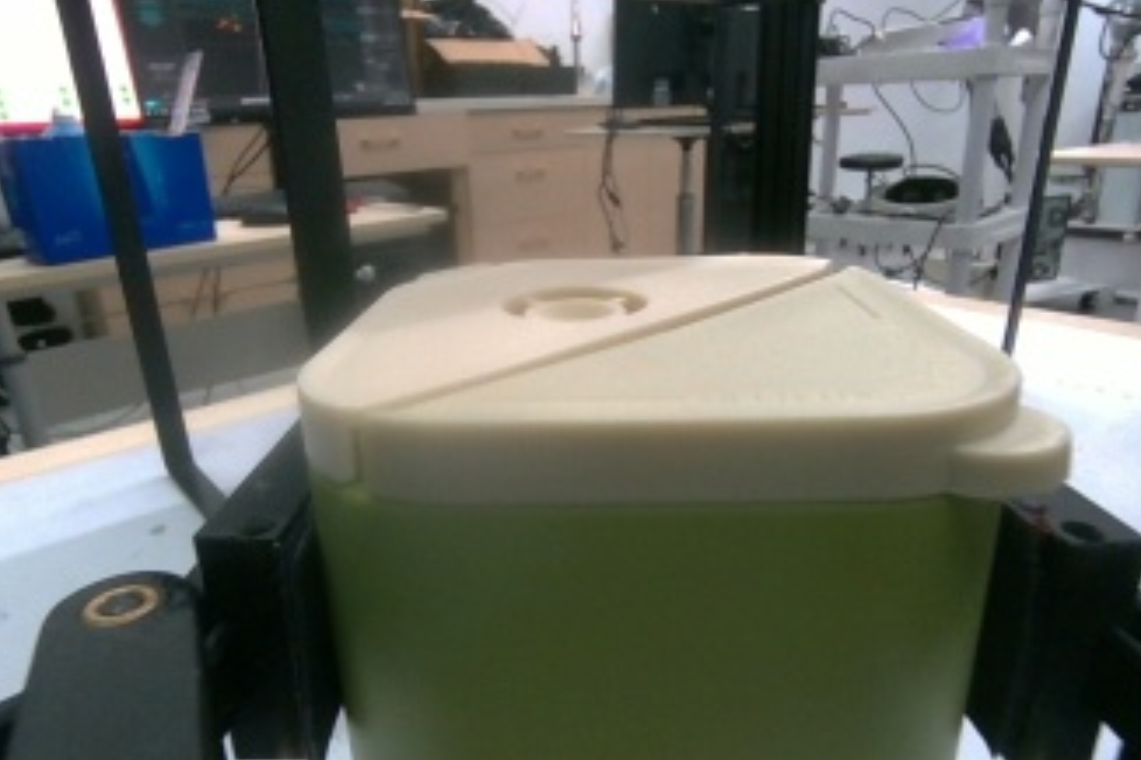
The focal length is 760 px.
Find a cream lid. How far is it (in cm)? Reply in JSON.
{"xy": [687, 380], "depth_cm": 5.0}
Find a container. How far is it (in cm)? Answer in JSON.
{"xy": [666, 460], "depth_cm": 4.5}
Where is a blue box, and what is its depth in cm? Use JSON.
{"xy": [47, 173], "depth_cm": 100.4}
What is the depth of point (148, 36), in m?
1.362
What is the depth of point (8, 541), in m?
0.287
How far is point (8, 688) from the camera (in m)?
0.212
